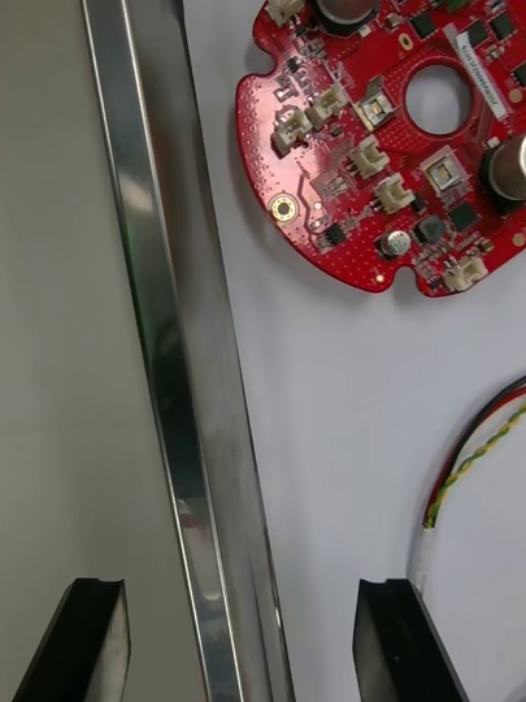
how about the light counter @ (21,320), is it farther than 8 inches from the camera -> no
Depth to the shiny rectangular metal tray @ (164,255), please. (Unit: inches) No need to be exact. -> 5 inches
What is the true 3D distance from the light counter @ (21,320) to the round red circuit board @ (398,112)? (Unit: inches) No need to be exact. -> 5 inches
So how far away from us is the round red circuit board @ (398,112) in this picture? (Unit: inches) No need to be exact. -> 5 inches
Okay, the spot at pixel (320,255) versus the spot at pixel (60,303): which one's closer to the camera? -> the spot at pixel (320,255)
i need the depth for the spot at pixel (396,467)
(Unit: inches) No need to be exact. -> 6 inches
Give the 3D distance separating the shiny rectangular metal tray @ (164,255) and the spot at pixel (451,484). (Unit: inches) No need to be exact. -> 4 inches
